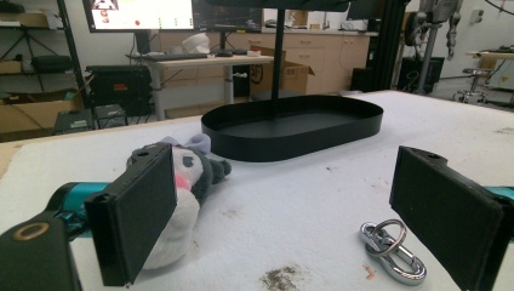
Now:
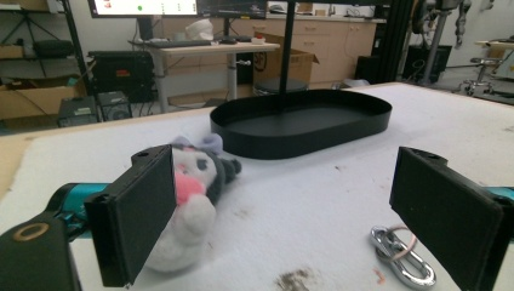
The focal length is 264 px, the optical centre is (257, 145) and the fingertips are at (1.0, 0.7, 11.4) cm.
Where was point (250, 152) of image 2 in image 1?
[241, 154]
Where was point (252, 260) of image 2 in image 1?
[238, 257]
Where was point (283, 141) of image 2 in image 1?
[275, 144]
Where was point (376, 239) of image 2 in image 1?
[366, 235]
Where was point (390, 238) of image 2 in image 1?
[380, 234]
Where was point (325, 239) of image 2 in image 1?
[314, 236]
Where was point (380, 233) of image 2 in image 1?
[370, 229]
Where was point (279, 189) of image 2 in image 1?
[269, 190]
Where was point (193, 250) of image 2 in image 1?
[176, 247]
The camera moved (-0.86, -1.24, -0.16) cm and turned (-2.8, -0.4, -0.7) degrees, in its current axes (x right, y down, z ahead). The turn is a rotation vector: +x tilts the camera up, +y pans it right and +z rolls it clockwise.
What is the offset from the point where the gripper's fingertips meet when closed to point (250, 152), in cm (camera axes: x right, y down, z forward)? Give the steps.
Match in image 1: (241, 154)
Lens distortion: small
Without the rotation = (241, 154) rotated by (2.8, 0.4, 0.7) degrees = (243, 141)
Disparity in y = 141 - 152 = -11 px
Pixels from centre = 141 - 145 = -4 px
Depth = (focal length * move down - pixels from centre * move ahead) / disparity = (264 * (-1.24) - (-4) * (-0.16)) / (-11) = (-327.36 - 0.64) / (-11) = -328 / (-11) = 29.8 cm
Right of the camera = (x - centre x) * depth / focal length = (250 - 257) * 29.8 / 264 = -0.8 cm
Down from the camera = (y - centre y) * depth / focal length = (152 - 145) * 29.8 / 264 = 0.8 cm
From the fingertips = (right, down, depth) - fingertips = (-0.8, 0.8, 29.8) - (1.0, 0.7, 11.4) = (-1.8, 0.1, 18.4) cm
If I closed now, would that point be between the fingertips? no
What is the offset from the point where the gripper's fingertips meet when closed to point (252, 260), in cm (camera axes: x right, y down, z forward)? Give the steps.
Match in image 1: (238, 257)
Lens distortion: small
Without the rotation = (238, 257) rotated by (2.8, 0.4, 0.7) degrees = (239, 242)
Disparity in y = 242 - 260 = -18 px
Pixels from centre = 242 - 145 = 97 px
Depth = (focal length * move down - pixels from centre * move ahead) / disparity = (264 * (-1.24) - 97 * (-0.16)) / (-18) = (-327.36 - (-15.52)) / (-18) = -311.84 / (-18) = 17.3 cm
Right of the camera = (x - centre x) * depth / focal length = (252 - 257) * 17.3 / 264 = -0.3 cm
Down from the camera = (y - centre y) * depth / focal length = (260 - 145) * 17.3 / 264 = 7.5 cm
From the fingertips = (right, down, depth) - fingertips = (-0.3, 7.5, 17.3) - (1.0, 0.7, 11.4) = (-1.3, 6.8, 5.9) cm
If I closed now, would that point be between the fingertips? no
